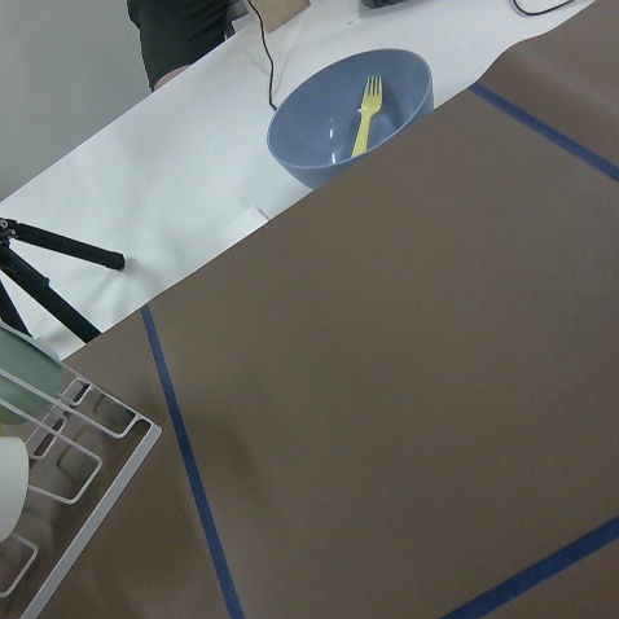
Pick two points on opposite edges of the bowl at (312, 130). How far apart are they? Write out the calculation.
Actual size ≈ 19.3 cm
Edge pixels: (276, 158), (423, 58)
Apparent size = √((423 - 276)² + (158 - 58)²) = 178 px
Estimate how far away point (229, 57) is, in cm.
110.4
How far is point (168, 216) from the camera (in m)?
0.894
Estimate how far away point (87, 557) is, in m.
0.481
